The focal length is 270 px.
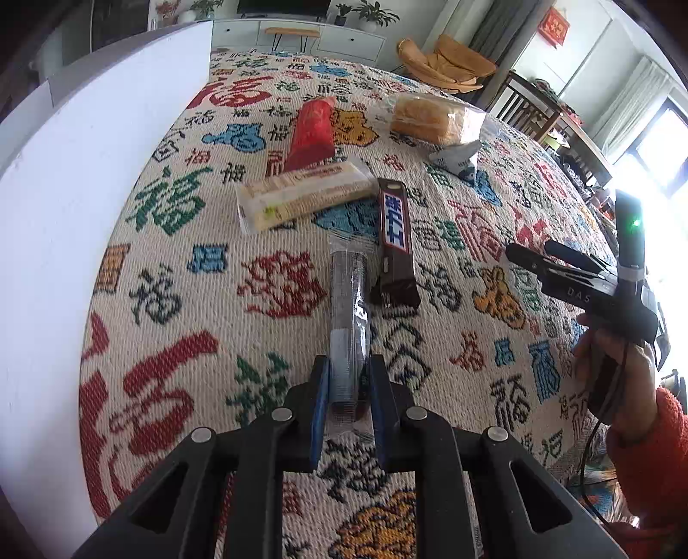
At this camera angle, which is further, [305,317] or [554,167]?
[554,167]

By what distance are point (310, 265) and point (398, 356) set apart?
7.4cm

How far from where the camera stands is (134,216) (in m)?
0.134

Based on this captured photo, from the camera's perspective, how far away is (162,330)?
114 mm

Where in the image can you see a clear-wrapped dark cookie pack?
[349, 310]

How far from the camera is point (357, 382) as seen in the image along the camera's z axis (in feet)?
0.395

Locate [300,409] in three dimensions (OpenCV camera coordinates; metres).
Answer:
(-0.016, 0.038, 0.082)

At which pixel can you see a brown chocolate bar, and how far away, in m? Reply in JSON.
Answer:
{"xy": [395, 241], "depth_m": 0.157}

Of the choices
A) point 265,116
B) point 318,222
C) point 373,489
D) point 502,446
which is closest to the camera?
point 502,446

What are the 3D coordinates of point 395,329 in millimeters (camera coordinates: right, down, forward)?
(28, 20, 153)

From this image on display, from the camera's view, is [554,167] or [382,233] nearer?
[382,233]

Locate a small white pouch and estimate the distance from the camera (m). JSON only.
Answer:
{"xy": [455, 161], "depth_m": 0.239}

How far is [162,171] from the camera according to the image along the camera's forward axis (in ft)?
0.513

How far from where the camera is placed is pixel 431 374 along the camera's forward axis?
0.477 feet

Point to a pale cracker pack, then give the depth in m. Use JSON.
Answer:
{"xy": [301, 193], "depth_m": 0.159}

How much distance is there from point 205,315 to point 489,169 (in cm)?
35.2

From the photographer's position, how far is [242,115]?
21.1 cm

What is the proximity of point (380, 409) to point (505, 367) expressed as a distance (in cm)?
13.0

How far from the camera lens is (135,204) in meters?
0.138

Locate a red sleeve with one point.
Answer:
(644,446)

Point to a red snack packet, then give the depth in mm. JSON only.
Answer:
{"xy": [313, 131], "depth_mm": 179}

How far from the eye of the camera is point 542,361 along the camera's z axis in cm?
17.6

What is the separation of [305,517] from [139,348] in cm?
12.0
